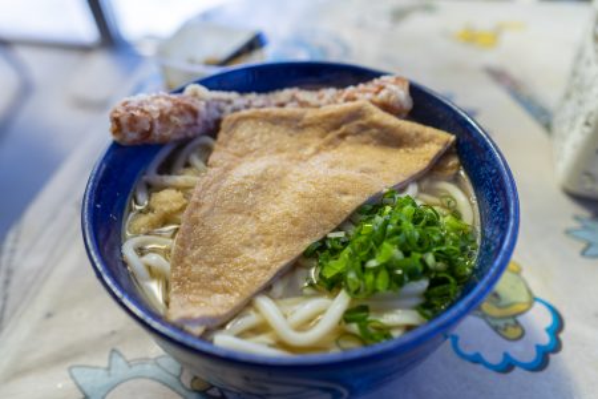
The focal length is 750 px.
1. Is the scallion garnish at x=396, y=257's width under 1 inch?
no
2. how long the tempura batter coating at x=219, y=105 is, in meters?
~0.144 meters
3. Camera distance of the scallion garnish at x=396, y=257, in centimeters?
~28.6 centimeters
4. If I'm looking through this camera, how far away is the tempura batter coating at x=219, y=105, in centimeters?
~37.2 centimeters
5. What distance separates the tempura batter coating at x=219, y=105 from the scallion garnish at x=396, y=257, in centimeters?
~13.3 centimeters
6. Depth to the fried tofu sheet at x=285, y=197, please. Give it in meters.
~0.326 meters
